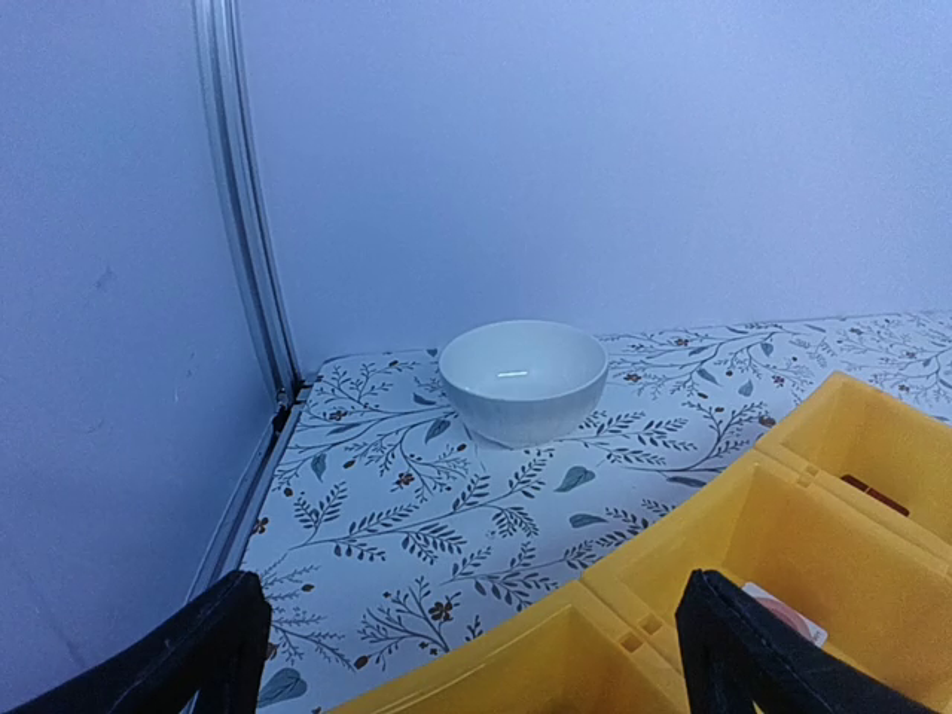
[request] To get my fingers lined up with the white bowl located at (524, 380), which way and how far do I move sideways (centimetres)?
[reply] 4.0 centimetres to the right
[request] I'd like the distance from the camera to the white bowl. Answer in centimetres.
[reply] approximately 39.6 centimetres
